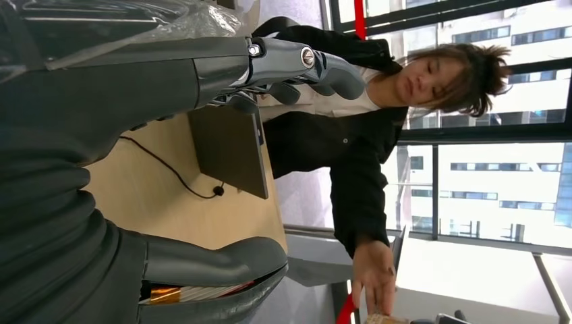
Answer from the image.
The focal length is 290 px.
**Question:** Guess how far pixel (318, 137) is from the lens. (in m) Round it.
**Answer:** 0.86 m

